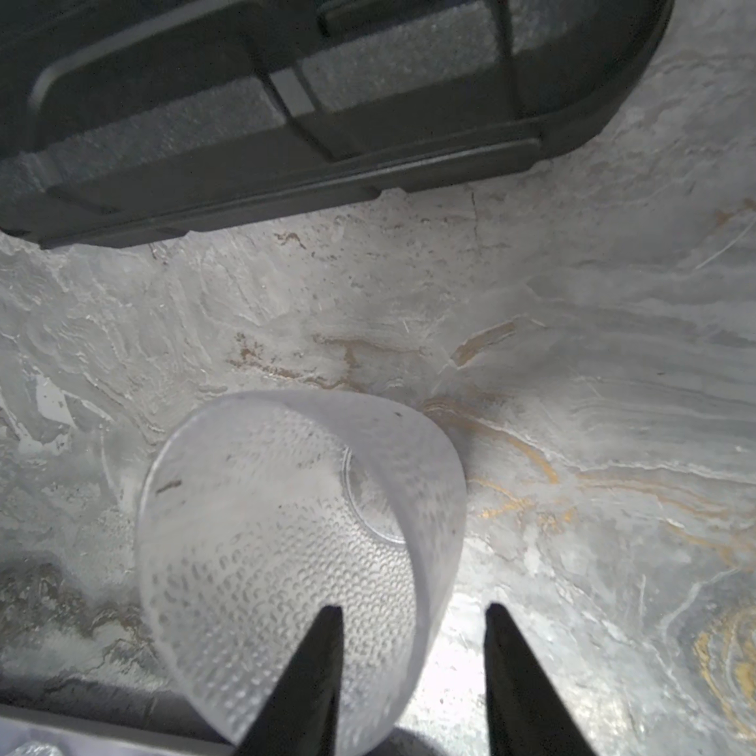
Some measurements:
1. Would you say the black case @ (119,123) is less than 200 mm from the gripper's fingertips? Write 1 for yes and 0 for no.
1
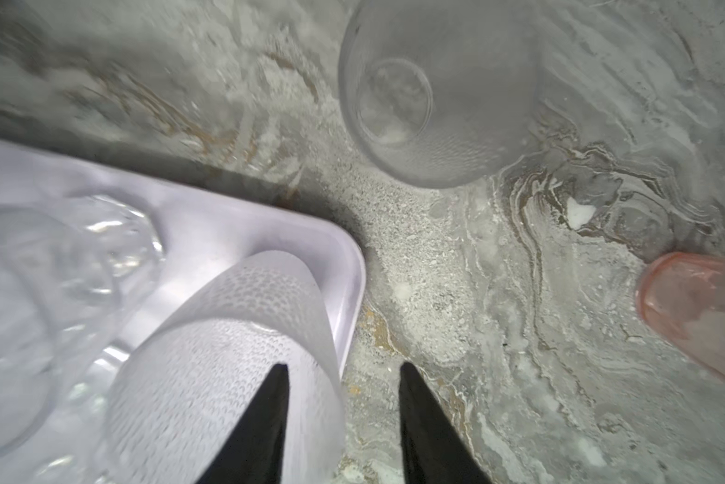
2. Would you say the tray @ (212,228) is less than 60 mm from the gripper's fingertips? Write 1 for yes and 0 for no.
0
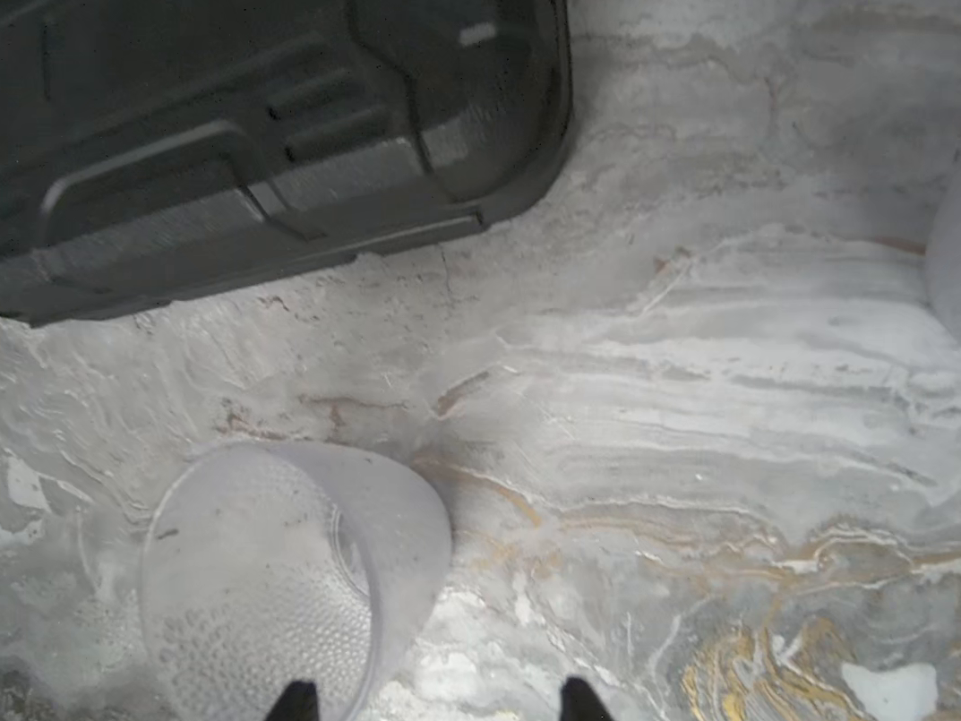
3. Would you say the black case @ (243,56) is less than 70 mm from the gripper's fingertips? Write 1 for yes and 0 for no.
0
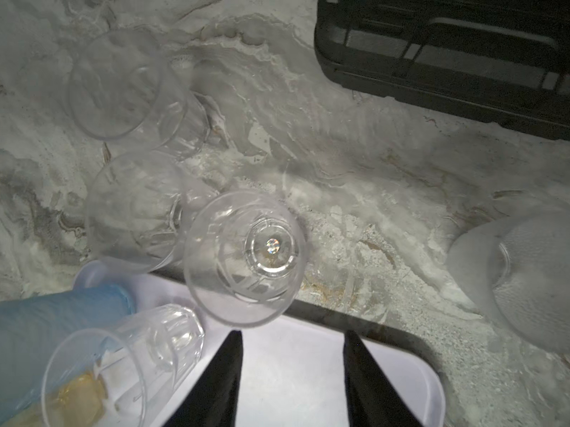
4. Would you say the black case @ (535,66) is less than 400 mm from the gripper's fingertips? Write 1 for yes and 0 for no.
1
